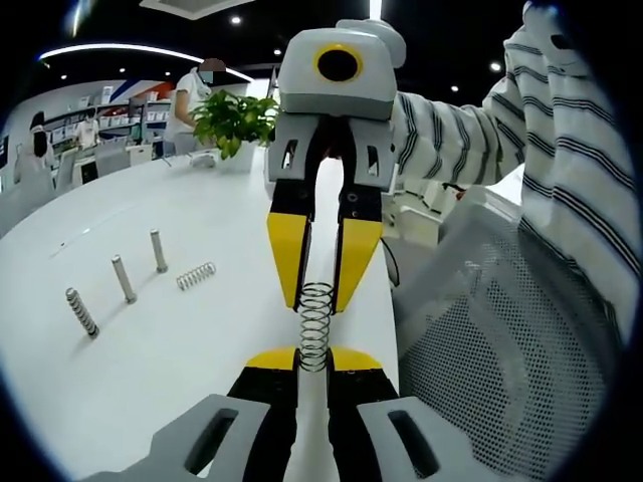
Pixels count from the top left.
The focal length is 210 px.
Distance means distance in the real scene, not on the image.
Euclidean distance the point at <483, 309> to the point at <404, 293> - 4.8 in.
Euclidean distance the point at <249, 410> to the point at <300, 146> - 5.3 in.
Euclidean distance the point at <483, 240> to the point at <194, 266> - 14.1 in.
more remote of the point at <404, 293> and the point at <483, 240> - The point at <404, 293>.
the point at <249, 410> distance to camera - 1.9 in.
